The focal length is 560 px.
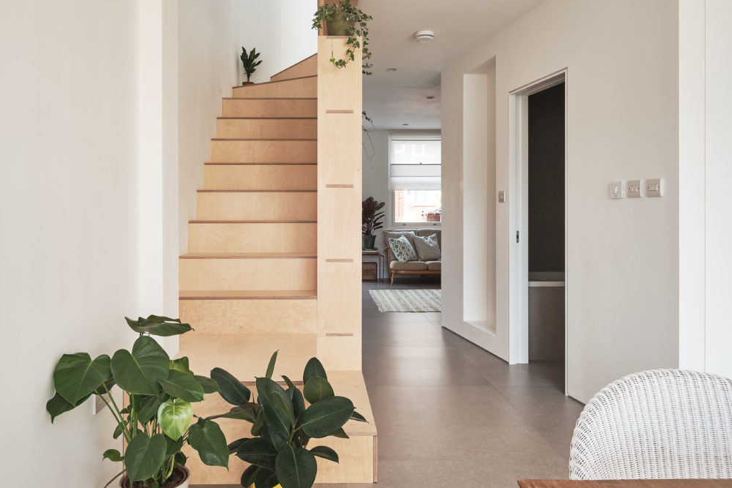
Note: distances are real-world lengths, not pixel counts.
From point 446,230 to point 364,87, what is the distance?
1.93 meters

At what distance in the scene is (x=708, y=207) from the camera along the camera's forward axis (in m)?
2.56

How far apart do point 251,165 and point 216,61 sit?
106 cm

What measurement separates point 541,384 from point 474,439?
1112 millimetres

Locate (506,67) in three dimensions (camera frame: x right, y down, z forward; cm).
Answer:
(103, -130, 415)

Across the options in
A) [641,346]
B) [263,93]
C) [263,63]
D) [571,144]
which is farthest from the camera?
[263,63]

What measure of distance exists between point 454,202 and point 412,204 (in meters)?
4.73

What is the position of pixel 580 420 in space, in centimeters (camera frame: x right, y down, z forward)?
(42, 35, 116)

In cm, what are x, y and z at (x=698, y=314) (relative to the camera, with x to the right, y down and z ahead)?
(146, 31, 259)

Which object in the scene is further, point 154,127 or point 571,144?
point 571,144

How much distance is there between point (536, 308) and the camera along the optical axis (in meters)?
4.36

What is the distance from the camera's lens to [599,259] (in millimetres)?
3168

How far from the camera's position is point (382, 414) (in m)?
3.11

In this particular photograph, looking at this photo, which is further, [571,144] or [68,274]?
[571,144]

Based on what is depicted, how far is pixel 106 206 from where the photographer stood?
1.99 m

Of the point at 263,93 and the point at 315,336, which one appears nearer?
the point at 315,336

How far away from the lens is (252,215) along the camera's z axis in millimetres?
3751

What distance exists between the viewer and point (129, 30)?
2.22 meters

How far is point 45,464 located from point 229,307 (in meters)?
1.49

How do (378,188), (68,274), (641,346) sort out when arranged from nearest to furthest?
(68,274), (641,346), (378,188)

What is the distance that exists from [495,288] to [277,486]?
319 cm

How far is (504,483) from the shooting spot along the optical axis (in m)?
2.35

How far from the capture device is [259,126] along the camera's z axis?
14.4ft
